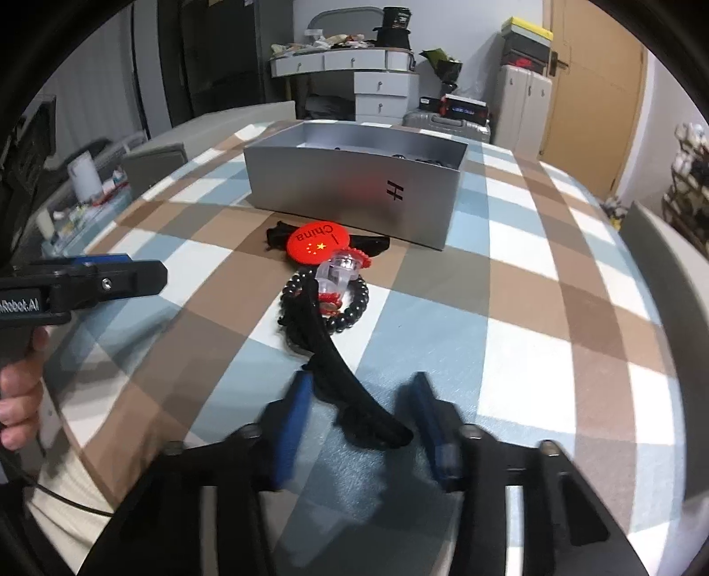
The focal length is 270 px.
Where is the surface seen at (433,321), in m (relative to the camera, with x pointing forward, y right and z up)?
(0.154, 0.041, -0.008)

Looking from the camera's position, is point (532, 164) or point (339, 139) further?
point (532, 164)

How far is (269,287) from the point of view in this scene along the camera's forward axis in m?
0.17

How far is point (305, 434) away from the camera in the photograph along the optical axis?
0.11 m

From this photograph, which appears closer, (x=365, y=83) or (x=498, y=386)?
(x=498, y=386)

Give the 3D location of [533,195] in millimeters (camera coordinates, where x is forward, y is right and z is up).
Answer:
(287, 226, 148)

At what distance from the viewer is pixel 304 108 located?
1648mm

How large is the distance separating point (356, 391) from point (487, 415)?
0.217ft

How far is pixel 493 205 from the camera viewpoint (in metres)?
0.25

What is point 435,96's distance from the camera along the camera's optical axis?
1468 millimetres

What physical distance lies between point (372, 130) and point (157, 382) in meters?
0.28

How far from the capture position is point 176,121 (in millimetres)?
1749

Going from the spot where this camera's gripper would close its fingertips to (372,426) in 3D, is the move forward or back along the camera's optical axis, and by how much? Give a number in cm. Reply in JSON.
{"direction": "back", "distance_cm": 2.6}

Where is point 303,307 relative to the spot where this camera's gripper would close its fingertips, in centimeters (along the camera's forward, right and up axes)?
(0.4, -3.0, 3.7)

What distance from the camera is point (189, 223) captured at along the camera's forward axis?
0.758 feet

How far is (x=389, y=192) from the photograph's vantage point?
0.585 ft

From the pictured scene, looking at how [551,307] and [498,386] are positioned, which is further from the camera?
[551,307]

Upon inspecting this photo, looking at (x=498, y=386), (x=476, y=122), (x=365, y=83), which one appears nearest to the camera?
(x=498, y=386)

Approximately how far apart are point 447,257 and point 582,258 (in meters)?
0.16

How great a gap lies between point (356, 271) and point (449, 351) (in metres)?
0.07

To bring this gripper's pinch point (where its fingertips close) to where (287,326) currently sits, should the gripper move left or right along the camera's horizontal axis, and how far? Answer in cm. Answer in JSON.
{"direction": "left", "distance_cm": 4.2}

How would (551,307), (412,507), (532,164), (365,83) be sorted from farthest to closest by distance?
(365,83) > (532,164) > (551,307) > (412,507)

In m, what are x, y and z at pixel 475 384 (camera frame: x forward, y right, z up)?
(0.128, 0.058, -0.039)

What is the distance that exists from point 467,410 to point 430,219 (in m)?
0.13

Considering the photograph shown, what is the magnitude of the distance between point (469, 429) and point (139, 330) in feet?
0.67

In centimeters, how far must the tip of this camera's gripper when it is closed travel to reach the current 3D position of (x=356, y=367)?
0.9

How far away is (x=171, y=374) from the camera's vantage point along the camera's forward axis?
126mm
